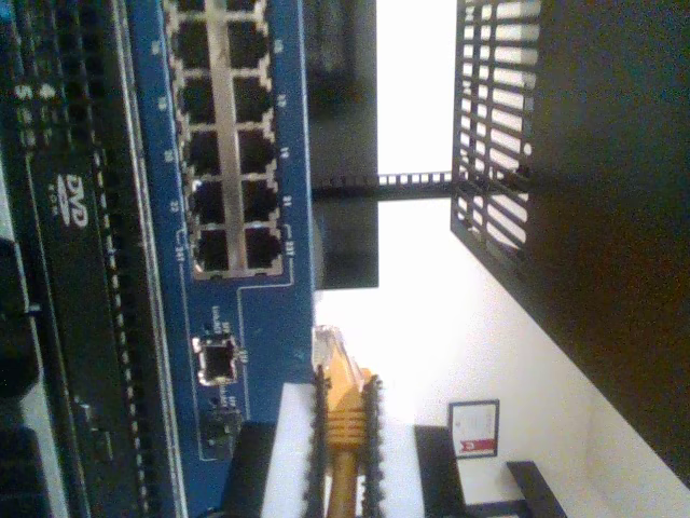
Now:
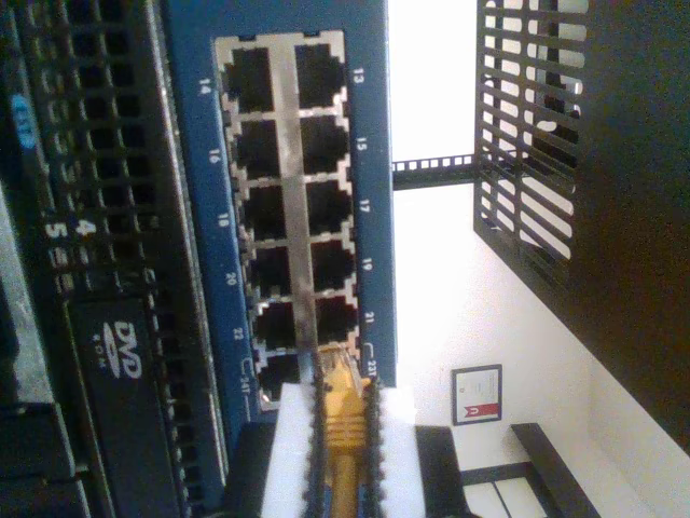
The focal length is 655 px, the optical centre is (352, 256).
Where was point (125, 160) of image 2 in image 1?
[81, 36]
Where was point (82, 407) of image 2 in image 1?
[37, 249]
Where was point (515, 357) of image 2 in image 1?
[513, 393]
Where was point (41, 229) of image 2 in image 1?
[12, 90]
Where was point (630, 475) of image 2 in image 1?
[624, 517]
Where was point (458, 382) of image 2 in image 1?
[454, 415]
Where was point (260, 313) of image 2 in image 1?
[194, 190]
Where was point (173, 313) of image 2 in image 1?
[115, 171]
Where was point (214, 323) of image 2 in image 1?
[153, 194]
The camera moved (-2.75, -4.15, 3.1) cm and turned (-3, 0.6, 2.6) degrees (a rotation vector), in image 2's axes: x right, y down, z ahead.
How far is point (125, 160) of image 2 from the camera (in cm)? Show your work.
In image 1: (81, 36)
Lens distortion: small
Without the rotation = (81, 36) rotated by (3, -0.6, -2.6) degrees = (57, 9)
Shift in y = 9 - 160 = -151 px
Pixels from centre = 9 - 256 = -247 px
Depth = (focal length * move down - pixels from centre * move ahead) / shift = (655 * (-4.15) - (-247) * 3.1) / (-151) = (-2718.25 - (-765.7)) / (-151) = -1952.55 / (-151) = 12.9 cm
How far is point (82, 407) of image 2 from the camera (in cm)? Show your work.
In image 1: (37, 249)
Lens distortion: small
Without the rotation = (37, 249) rotated by (3, -0.6, -2.6) degrees = (27, 229)
Shift in y = 229 - 407 = -178 px
Pixels from centre = 229 - 256 = -27 px
Depth = (focal length * move down - pixels from centre * move ahead) / shift = (655 * (-4.15) - (-27) * 3.1) / (-178) = (-2718.25 - (-83.7)) / (-178) = -2634.55 / (-178) = 14.8 cm
